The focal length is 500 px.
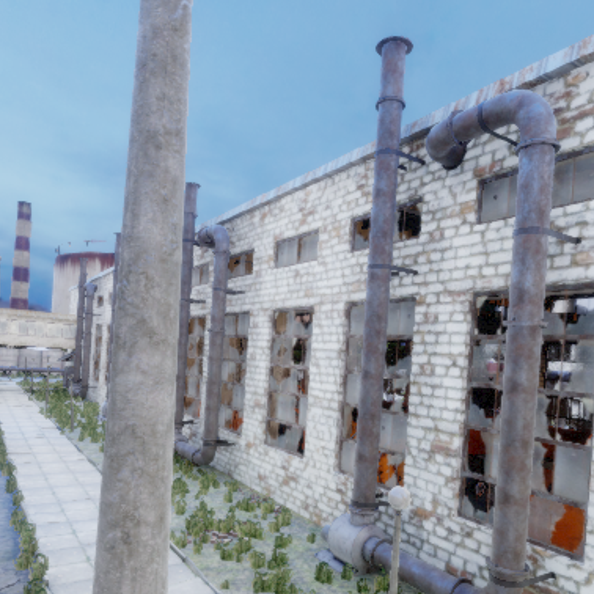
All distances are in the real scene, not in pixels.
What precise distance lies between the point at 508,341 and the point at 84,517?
12.7m

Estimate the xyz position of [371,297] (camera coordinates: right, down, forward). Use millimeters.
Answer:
(1813, 101, 12425)

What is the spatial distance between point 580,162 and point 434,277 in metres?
6.09

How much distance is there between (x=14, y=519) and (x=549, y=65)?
16.8 m

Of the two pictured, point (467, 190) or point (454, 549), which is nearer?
point (454, 549)

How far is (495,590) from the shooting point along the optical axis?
8.47 m

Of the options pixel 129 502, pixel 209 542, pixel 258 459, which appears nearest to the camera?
pixel 129 502

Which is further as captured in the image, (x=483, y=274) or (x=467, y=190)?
(x=467, y=190)

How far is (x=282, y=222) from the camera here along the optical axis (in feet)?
62.5

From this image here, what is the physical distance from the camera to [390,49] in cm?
1314

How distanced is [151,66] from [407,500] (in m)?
5.92

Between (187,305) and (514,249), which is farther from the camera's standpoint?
(187,305)

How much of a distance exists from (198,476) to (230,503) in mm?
3101

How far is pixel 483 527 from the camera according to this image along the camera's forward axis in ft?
33.9

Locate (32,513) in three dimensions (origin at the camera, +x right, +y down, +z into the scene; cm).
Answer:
(-796, 652, 1425)

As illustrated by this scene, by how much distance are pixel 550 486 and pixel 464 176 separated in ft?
25.9

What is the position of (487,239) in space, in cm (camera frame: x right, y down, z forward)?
(418, -117, 1136)

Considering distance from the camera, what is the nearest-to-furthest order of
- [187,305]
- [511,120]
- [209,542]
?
[511,120] → [209,542] → [187,305]

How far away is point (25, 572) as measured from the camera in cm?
1040

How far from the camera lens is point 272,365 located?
18.7 metres

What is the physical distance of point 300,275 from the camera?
57.5ft

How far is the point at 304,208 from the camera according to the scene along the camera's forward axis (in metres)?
17.9

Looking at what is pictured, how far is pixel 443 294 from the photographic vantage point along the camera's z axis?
12150mm
